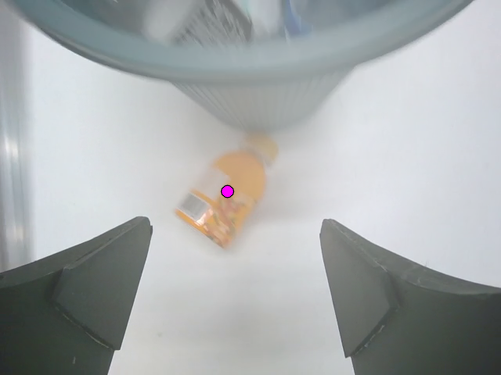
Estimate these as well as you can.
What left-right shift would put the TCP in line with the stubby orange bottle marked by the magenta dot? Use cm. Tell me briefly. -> For the stubby orange bottle marked by the magenta dot: 1.1 cm left.
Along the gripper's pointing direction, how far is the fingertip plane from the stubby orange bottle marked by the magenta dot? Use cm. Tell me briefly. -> It's 9.3 cm.
